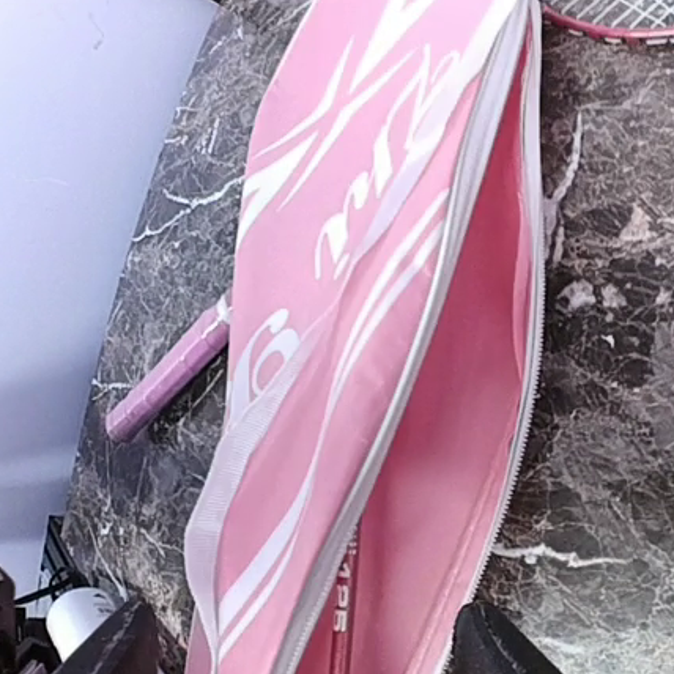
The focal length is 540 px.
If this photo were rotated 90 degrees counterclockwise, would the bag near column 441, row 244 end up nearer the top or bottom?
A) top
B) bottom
A) top
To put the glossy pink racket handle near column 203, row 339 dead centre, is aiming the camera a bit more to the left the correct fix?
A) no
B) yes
B) yes
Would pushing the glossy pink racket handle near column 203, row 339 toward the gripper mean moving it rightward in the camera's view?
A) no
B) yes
B) yes
